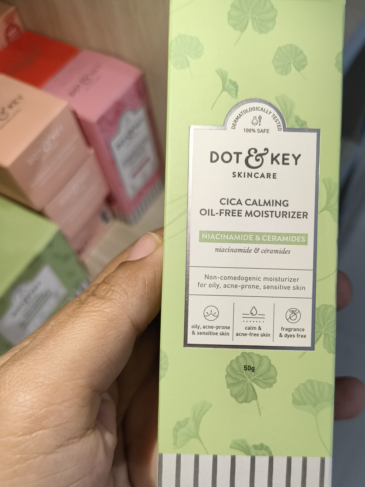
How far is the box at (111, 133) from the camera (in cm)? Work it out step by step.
Edges: (78, 54), (158, 191)
Actual size ≈ 11.2 cm
Size in pixels = √((158 − 78)² + (191 − 54)²) = 159 px
Focal length ≈ 440 px
Distance from the camera = focal length × actual size / size in pixels = 440 × 11.2 / 159 = 31.0 cm
